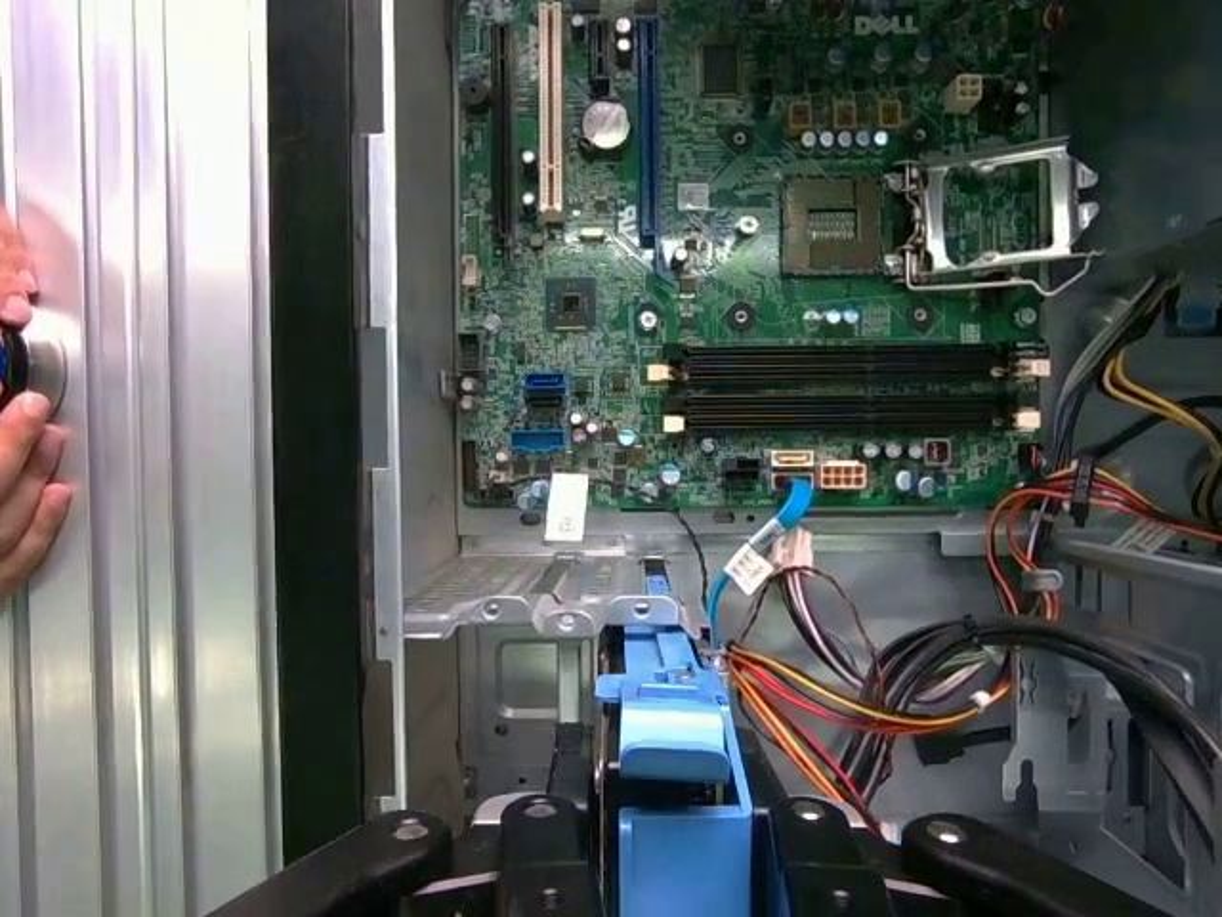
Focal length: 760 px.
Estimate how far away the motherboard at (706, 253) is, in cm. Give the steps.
Physical size ≈ 22.2 cm
Opposite edges: (458, 252), (1004, 256)
Size in pixels = sqrt((1004 - 458)^2 + (256 - 252)^2) = 546 px
Distance = focal length * physical size / size in pixels = 760 * 22.2 / 546 = 30.9 cm
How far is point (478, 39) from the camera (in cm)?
31.7
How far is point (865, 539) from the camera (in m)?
0.33
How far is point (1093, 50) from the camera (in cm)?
28.7
